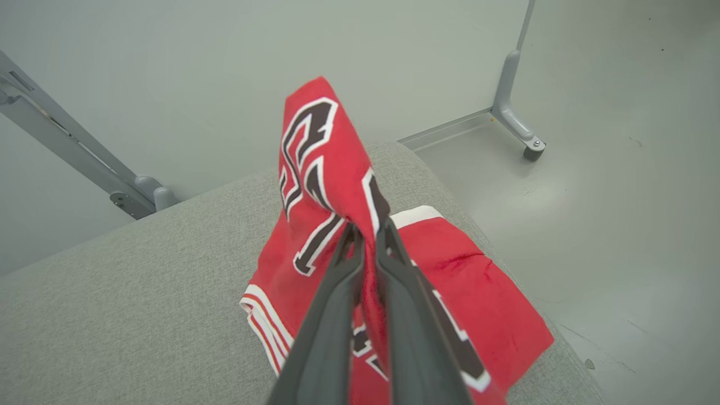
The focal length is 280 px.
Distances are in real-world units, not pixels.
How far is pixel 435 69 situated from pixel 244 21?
0.42 metres

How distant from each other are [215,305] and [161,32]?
45.2 cm

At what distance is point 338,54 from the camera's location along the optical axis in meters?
0.56

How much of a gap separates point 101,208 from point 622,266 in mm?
1215

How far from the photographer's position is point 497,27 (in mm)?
624

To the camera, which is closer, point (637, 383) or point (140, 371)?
point (140, 371)

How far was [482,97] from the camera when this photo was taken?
0.77m

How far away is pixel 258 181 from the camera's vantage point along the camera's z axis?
37.3 cm

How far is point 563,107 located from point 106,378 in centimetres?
125.2

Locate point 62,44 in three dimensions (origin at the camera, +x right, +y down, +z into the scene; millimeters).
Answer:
(-461, -245, 400)

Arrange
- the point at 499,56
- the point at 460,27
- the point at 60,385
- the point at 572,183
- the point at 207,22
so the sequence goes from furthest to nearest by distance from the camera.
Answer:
the point at 572,183 → the point at 499,56 → the point at 460,27 → the point at 207,22 → the point at 60,385

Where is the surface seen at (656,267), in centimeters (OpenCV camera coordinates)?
(66.1, 14.6, 59.0)

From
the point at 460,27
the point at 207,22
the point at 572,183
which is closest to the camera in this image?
the point at 207,22

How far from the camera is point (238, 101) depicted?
56.5 centimetres

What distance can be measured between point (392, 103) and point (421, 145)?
28.5 centimetres

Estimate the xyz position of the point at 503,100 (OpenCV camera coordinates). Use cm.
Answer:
(42.3, -29.7, 81.0)

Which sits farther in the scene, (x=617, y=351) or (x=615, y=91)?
(x=615, y=91)

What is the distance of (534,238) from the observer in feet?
2.35

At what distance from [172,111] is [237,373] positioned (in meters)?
0.52

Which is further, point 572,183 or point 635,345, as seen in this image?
point 572,183

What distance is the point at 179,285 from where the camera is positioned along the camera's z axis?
0.936 ft

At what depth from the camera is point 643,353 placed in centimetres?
49.6

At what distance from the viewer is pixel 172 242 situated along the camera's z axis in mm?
325
